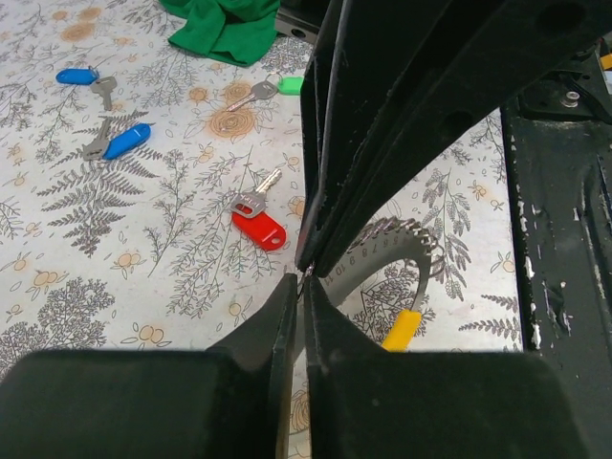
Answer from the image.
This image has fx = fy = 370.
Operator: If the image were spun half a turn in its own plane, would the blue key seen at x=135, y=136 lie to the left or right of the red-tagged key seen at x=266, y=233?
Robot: Right
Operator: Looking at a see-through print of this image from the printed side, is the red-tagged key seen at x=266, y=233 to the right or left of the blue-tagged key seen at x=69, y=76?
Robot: Right
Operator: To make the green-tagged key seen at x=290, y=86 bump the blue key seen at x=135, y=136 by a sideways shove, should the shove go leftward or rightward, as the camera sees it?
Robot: Leftward
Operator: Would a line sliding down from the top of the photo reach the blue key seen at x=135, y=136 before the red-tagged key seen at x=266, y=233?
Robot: Yes
